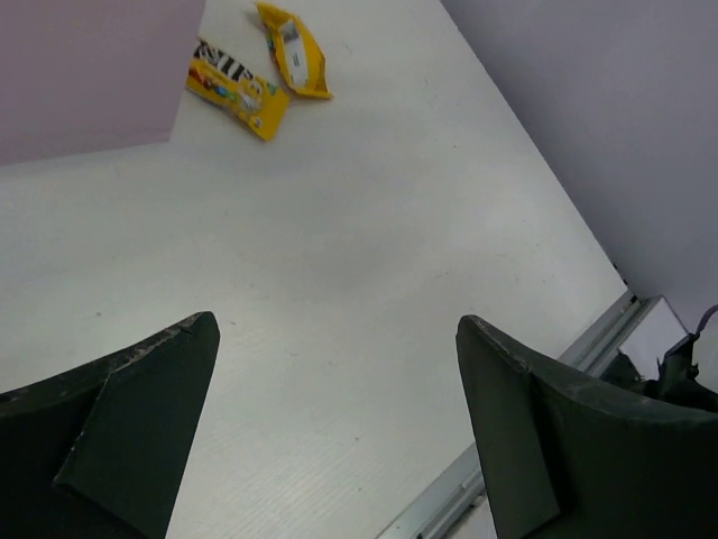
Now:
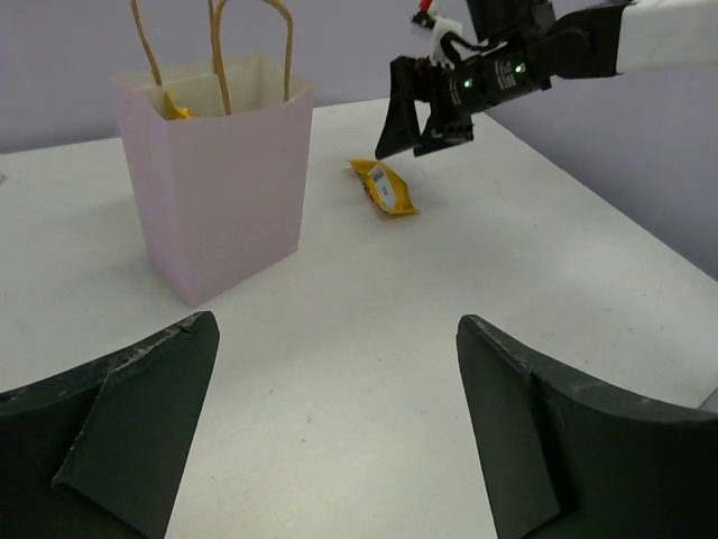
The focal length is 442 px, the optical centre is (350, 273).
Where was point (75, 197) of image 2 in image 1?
out of view
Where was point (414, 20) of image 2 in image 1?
out of view
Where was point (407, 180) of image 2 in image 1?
[326, 51]
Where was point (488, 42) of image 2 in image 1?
moved
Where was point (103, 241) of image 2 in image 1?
out of view
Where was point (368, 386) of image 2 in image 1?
[236, 318]
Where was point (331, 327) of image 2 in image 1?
[199, 235]
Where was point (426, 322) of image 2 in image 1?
[319, 244]
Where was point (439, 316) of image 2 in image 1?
[334, 237]
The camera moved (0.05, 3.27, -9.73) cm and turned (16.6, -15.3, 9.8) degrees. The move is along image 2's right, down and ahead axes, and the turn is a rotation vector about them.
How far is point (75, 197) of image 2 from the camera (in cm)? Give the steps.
Match in image 1: out of view, so can't triangulate
Depth by eye: about 53.3 cm
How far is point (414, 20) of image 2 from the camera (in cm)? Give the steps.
Match in image 1: out of view, so can't triangulate
Depth by eye: about 51.7 cm
